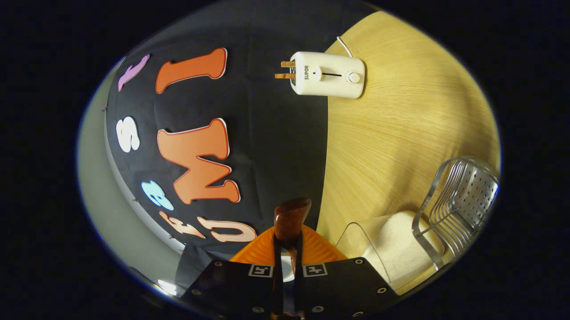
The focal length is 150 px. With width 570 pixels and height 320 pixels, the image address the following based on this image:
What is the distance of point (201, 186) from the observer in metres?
0.49

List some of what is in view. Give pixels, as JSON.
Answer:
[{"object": "perforated metal chopstick holder", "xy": [462, 204]}]

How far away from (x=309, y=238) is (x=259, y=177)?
436 millimetres

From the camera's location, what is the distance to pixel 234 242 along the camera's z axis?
702 mm

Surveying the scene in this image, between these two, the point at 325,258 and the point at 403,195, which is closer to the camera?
the point at 325,258

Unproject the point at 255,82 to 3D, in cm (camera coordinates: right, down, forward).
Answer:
(-10.0, -29.8, 38.7)

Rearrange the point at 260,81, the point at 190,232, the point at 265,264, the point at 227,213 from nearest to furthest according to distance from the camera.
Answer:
1. the point at 265,264
2. the point at 260,81
3. the point at 227,213
4. the point at 190,232

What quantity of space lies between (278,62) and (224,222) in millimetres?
802

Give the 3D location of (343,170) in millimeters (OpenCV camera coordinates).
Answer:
(197, 26, 464)

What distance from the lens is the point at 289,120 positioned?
46.3 cm

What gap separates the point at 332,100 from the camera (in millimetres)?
440

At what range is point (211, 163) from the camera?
45.7cm

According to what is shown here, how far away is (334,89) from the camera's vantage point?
0.855 feet

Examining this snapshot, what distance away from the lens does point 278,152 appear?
503 millimetres

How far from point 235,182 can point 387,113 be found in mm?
528

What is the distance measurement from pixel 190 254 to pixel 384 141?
1.55 m

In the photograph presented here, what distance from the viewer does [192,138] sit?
16.11 inches

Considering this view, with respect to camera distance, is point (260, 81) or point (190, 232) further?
point (190, 232)
